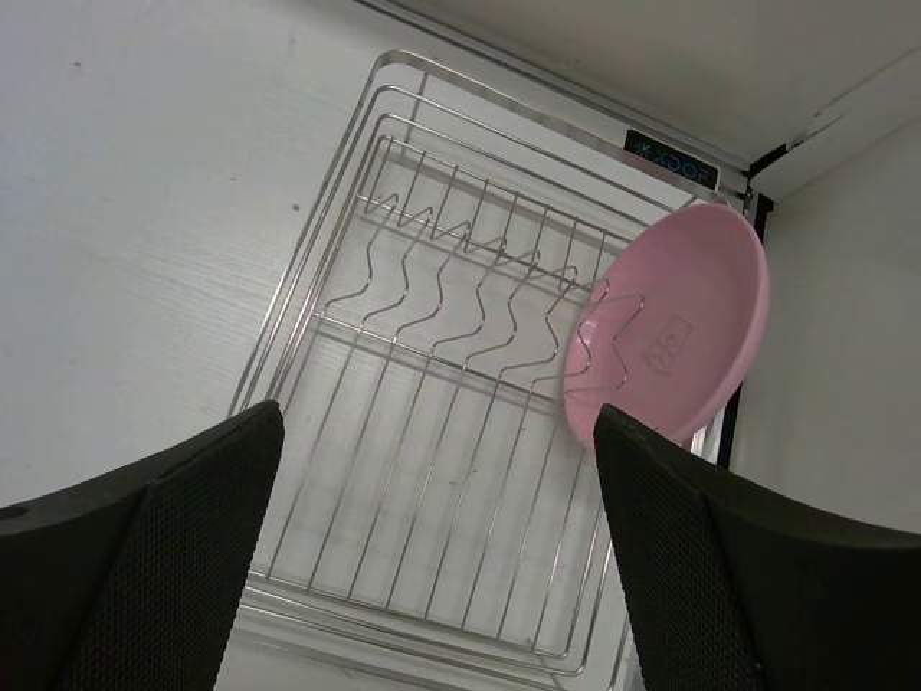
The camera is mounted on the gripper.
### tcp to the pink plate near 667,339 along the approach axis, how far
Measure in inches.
7.2

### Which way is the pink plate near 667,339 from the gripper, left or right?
right

